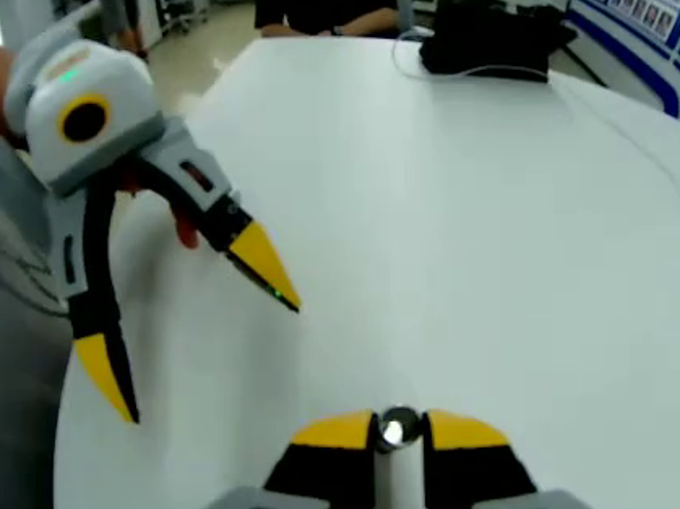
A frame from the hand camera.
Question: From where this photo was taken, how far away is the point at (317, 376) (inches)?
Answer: 7.9 inches.

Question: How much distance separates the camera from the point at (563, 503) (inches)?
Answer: 1.6 inches.

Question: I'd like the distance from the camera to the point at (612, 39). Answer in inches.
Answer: 74.4 inches.

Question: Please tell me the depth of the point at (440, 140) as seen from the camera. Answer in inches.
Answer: 13.2 inches.

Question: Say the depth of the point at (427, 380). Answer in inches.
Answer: 7.8 inches.

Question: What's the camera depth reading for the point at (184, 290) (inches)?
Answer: 9.4 inches.

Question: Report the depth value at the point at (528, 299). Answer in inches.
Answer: 8.9 inches.

